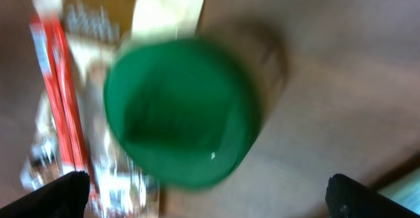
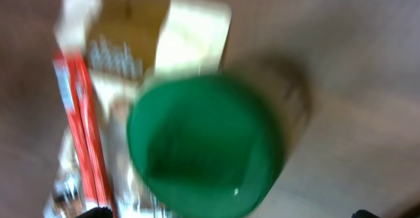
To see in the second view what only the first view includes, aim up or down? down
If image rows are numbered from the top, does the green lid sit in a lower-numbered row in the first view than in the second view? yes
